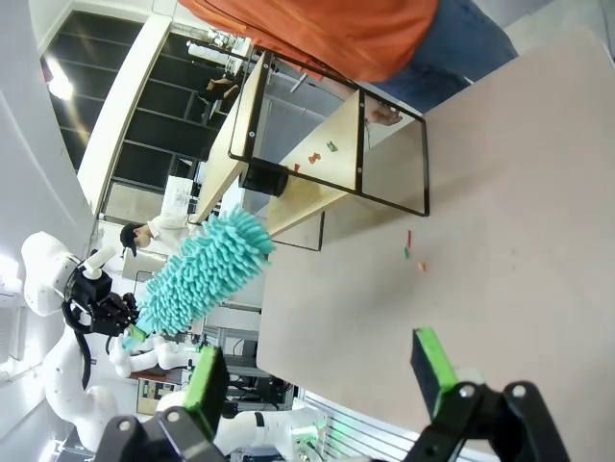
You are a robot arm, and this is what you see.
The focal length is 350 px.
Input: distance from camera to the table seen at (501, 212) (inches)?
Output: Approximately 17.6 in.
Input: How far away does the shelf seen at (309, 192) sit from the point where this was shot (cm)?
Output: Its depth is about 67.0 cm.
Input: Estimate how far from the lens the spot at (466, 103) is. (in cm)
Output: 54.0 cm, roughly.
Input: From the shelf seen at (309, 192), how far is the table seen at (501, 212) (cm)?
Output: The distance is about 35.9 cm.
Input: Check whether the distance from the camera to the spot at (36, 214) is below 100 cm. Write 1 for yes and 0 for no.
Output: 0
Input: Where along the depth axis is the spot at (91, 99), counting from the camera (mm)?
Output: Maybe 4796 mm.
